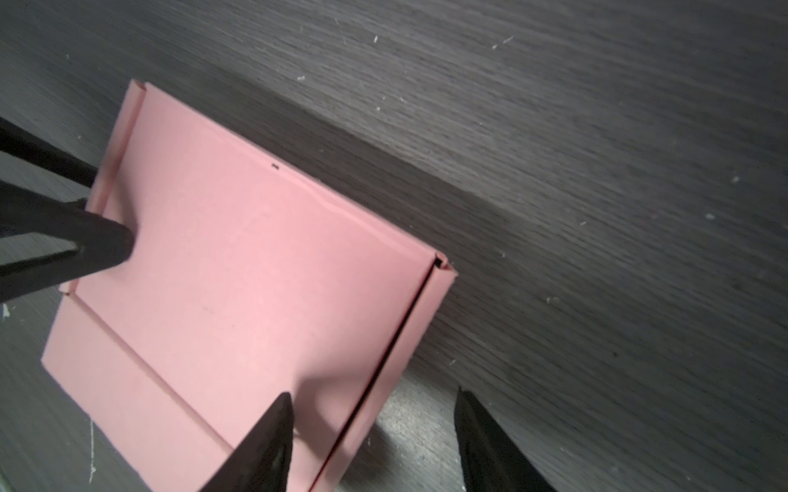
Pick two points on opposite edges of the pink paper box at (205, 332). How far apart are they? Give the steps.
Real size ≈ 13.8 cm
Edges: (130, 464), (299, 171)
Apparent size = √((299 - 130)² + (464 - 171)²) = 338 px
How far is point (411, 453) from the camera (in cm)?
12.7
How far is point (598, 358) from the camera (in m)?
0.108
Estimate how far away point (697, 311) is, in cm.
10.0
